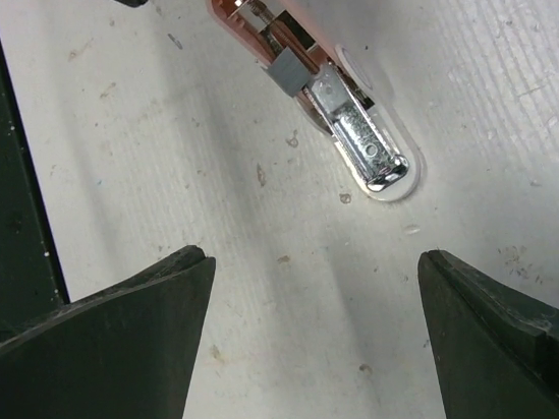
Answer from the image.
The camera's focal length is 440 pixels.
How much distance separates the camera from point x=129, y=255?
0.262 m

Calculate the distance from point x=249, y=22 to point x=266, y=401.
0.175 m

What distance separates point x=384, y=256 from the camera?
0.190 m

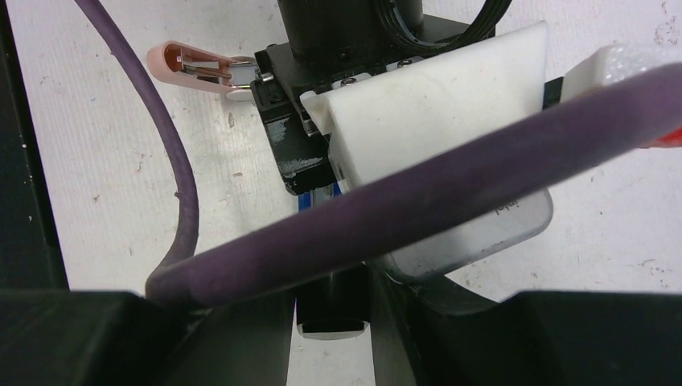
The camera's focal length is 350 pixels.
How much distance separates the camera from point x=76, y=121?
0.272 m

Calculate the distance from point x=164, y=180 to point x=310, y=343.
0.174 m

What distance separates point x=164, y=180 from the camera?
0.274 m

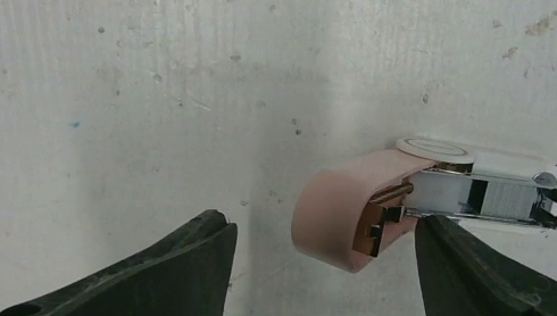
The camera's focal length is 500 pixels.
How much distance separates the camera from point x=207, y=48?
0.171 m

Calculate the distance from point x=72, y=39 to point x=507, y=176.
0.155 m

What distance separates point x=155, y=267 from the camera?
0.097 m

